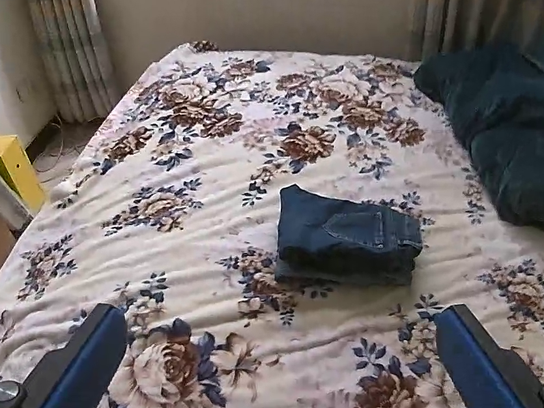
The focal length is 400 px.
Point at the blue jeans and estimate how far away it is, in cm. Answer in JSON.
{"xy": [348, 234], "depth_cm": 75.3}
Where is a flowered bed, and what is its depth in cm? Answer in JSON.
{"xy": [211, 367], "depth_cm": 65.0}
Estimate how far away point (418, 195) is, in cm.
96.8
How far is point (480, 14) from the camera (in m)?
1.396
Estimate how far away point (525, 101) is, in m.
0.919
